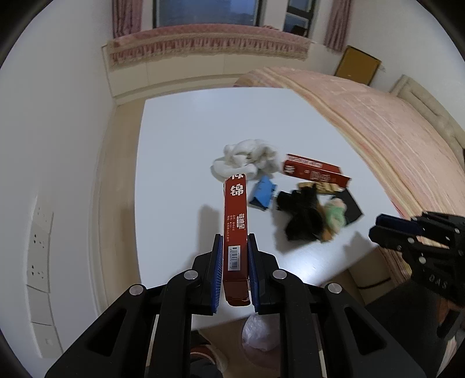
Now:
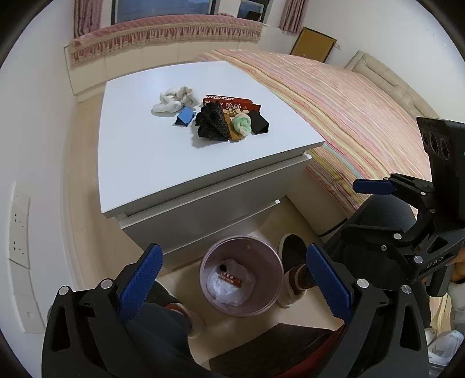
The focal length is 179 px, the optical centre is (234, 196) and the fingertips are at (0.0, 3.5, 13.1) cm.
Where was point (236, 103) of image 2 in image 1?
[324, 173]
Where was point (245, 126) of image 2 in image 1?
[339, 219]
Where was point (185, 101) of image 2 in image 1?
[263, 167]
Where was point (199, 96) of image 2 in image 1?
[279, 157]
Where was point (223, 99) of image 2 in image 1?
[309, 164]
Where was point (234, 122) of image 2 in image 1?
[327, 213]
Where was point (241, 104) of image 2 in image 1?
[330, 175]
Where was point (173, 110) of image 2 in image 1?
[245, 178]
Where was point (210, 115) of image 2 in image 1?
[308, 212]
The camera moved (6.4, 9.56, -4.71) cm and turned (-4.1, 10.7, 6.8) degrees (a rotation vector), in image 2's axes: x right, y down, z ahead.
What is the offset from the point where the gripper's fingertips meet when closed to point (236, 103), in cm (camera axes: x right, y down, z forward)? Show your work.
Same point in image 1: (324, 173)
Lens distortion: too large to triangulate
Estimated depth ~ 26.0 cm
Right of the camera ~ 0.2 cm
Down from the camera ~ -14.9 cm
From the fingertips = (right, down, depth) - fingertips = (0.2, -14.9, 26.0) - (0.0, 3.5, 13.1) = (0.2, -18.4, 12.9) cm
Between the fingers? no
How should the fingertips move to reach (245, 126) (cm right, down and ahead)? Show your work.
Same point in image 1: (339, 219)
Lens distortion: too large to triangulate
Estimated depth ~ 23.0 cm
Right of the camera ~ 1.5 cm
Down from the camera ~ -9.6 cm
From the fingertips = (right, down, depth) - fingertips = (1.5, -9.6, 23.0) - (0.0, 3.5, 13.1) = (1.5, -13.1, 9.9) cm
Between the fingers? no
